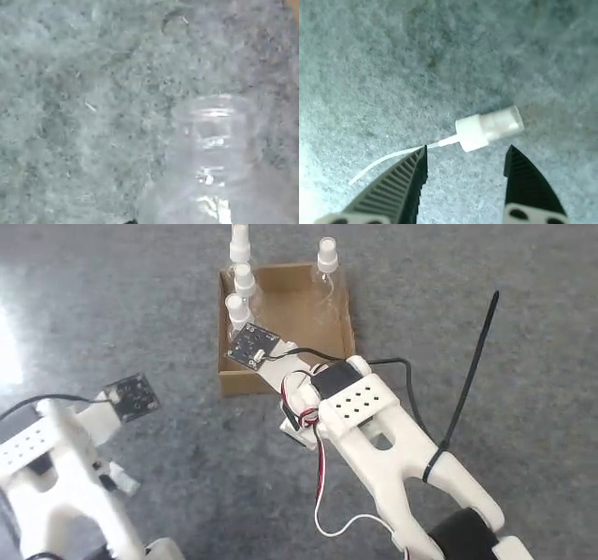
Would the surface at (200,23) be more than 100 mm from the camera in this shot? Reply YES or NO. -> YES.
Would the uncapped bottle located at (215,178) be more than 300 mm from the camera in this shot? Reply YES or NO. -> NO.
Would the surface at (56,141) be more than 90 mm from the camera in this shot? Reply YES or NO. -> YES.
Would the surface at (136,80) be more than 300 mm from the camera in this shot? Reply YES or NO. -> NO.
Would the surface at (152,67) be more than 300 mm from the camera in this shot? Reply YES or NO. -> NO.
